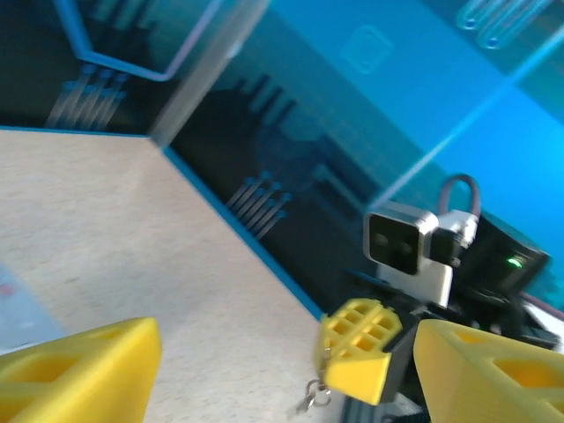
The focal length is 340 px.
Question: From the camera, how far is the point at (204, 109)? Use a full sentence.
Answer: The point at (204, 109) lies at roughly 842 millimeters from the camera.

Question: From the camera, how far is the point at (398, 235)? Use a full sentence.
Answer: The point at (398, 235) lies at roughly 232 millimeters from the camera.

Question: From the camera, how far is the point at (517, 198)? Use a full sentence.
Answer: The point at (517, 198) lies at roughly 650 millimeters from the camera.

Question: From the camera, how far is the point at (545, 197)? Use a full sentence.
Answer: The point at (545, 197) lies at roughly 636 millimeters from the camera.

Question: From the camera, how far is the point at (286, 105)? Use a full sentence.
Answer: The point at (286, 105) lies at roughly 773 millimeters from the camera.

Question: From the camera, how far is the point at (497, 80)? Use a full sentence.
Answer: The point at (497, 80) lies at roughly 629 millimeters from the camera.

